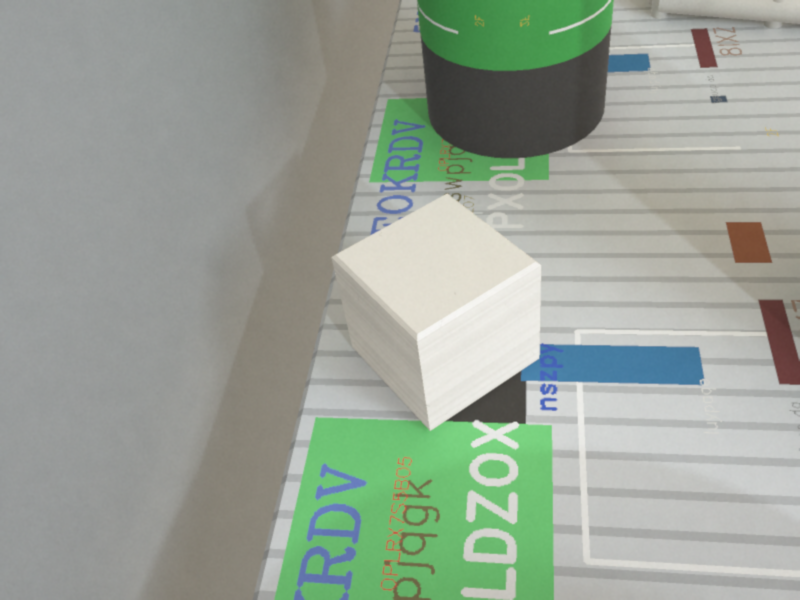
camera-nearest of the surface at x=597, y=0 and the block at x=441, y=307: the block at x=441, y=307
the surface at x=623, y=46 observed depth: 37.9 centimeters
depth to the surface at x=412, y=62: 39.0 centimeters
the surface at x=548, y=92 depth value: 30.8 centimeters
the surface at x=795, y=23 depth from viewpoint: 37.0 centimeters
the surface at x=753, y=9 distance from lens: 37.1 centimeters
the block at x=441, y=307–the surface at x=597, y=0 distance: 14.5 centimeters
